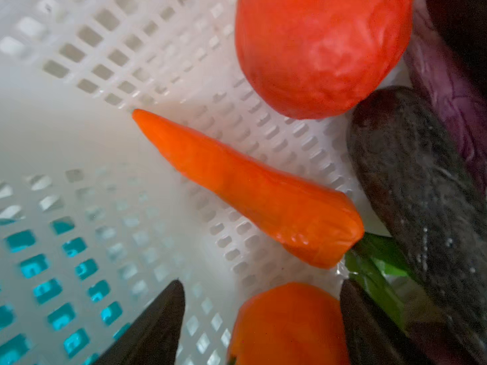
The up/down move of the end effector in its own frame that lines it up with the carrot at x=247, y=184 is 2.7 centimeters up.
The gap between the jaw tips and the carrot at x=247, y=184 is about 4.6 centimeters.
